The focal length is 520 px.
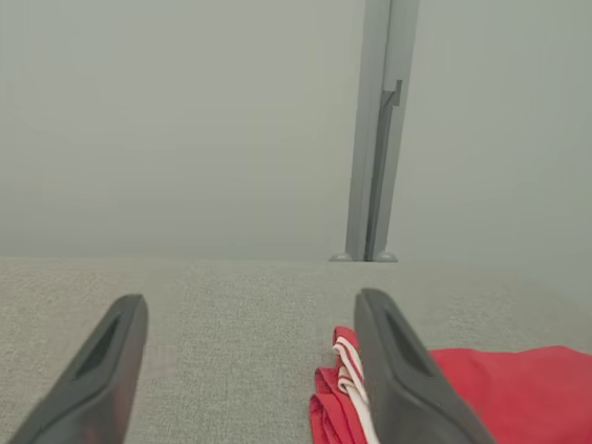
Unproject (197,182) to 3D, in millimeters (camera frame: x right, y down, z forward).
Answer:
(-148, -59, 770)

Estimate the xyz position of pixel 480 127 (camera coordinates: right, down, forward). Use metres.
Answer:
(0.261, -0.135, 0.769)

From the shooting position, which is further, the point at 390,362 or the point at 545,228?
the point at 545,228

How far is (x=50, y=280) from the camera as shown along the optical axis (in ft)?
1.43

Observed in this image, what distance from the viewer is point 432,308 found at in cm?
44.2

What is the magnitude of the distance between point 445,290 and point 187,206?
0.44 metres

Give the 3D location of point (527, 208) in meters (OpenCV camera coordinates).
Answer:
(0.348, -0.020, 0.824)

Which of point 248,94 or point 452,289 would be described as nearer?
point 452,289

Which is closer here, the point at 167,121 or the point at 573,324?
the point at 573,324

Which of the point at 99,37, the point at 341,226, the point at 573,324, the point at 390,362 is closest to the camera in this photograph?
the point at 390,362

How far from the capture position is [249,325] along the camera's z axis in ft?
1.28

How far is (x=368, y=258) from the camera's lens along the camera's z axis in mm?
854

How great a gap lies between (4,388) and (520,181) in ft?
2.41

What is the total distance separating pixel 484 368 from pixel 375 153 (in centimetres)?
50.6

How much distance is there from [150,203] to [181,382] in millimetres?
493

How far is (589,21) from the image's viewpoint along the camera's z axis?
71.7 centimetres

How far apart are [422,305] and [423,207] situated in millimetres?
396

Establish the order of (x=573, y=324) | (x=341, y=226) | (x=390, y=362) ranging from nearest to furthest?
1. (x=390, y=362)
2. (x=573, y=324)
3. (x=341, y=226)

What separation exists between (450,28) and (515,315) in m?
0.43

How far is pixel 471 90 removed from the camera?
74.9cm

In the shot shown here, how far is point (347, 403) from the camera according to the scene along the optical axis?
302 mm

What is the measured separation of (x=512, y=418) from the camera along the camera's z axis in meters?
0.27

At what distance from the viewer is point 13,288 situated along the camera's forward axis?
42.0cm
